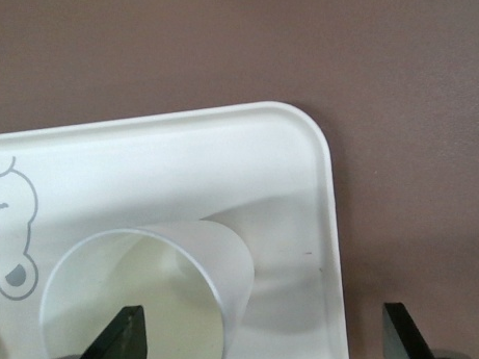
The approach depth from the fingertips to the tray located at [247, 168] is about 70 millimetres.
In the wrist camera view, aligning the jaws with the tray located at [247, 168] takes a move of 12 millimetres to the left and 50 millimetres up.
Compared with the jaws, the cup located at [178, 287] is off to the left.
Measured along the approach axis, the fingertips are short of the cup located at [178, 287] by 66 millimetres.
